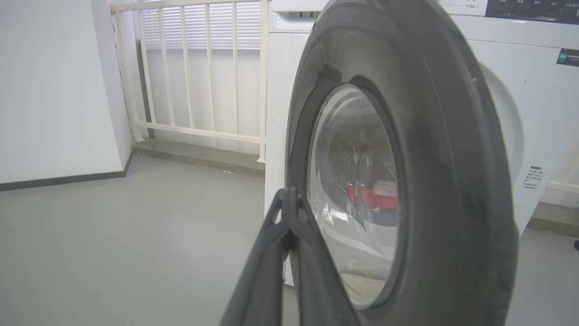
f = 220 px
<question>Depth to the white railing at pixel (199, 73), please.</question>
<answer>1.174 m.</answer>
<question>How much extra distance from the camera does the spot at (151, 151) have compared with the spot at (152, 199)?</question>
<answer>0.345 m.</answer>
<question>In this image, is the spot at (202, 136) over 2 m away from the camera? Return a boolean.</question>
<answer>False</answer>
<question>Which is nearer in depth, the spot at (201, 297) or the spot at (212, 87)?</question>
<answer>The spot at (201, 297).</answer>
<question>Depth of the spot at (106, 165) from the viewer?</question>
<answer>1.170 m.</answer>
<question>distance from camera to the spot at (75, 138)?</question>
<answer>1.074 m.</answer>
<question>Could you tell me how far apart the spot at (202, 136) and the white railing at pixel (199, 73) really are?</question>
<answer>0.395 m.</answer>
